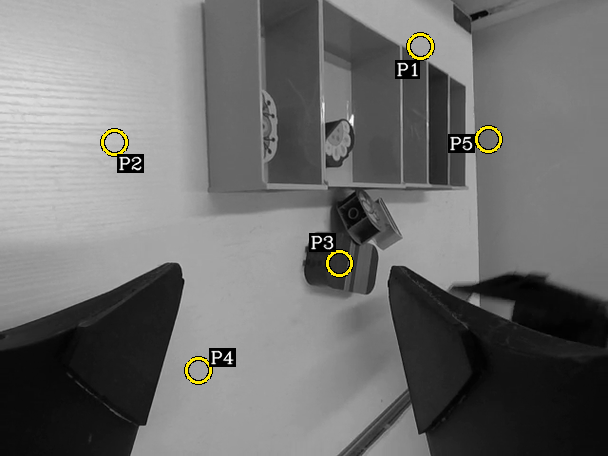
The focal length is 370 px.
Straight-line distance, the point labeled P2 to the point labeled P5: 36.0 inches.
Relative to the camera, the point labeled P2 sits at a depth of 10.6 inches.
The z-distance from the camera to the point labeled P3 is 16.5 inches.
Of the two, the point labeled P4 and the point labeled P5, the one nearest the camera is the point labeled P4.
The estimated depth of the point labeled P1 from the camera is 24.9 inches.
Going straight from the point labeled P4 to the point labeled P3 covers 7.3 inches.
